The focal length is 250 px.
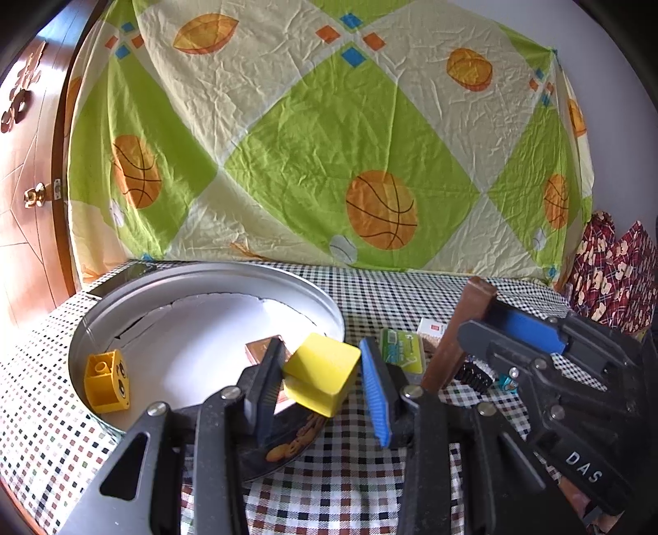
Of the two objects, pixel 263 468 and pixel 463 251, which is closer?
pixel 263 468

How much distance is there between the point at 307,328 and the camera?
0.955 feet

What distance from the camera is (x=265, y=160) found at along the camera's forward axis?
40.5 cm

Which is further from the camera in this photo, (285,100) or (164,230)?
(164,230)

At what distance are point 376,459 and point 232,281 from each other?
279 millimetres

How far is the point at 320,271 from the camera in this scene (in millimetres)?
495

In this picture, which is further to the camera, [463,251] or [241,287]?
[463,251]

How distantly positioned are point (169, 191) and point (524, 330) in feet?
1.829

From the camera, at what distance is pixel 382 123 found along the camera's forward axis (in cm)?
38.4

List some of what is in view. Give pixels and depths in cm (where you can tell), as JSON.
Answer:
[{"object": "small brown box", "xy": [263, 350]}, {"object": "round metal tin", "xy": [205, 273], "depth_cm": 31.9}, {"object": "yellow block", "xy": [323, 372], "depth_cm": 10.4}, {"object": "green card pack", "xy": [401, 350], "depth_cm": 24.9}, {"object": "comb", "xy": [474, 377], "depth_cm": 21.8}, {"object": "black phone", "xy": [122, 277]}]

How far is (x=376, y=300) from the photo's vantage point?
408 mm

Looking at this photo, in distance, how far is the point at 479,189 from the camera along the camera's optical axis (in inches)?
17.58

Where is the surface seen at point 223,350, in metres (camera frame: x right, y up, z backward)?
(-0.107, -0.076, -0.251)

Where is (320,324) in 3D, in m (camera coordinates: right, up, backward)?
(-0.002, -0.049, -0.283)

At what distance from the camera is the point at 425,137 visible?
398mm

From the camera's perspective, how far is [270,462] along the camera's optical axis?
0.133m

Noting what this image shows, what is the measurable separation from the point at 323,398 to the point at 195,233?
46.6 cm

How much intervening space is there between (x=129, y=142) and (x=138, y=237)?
20.9cm
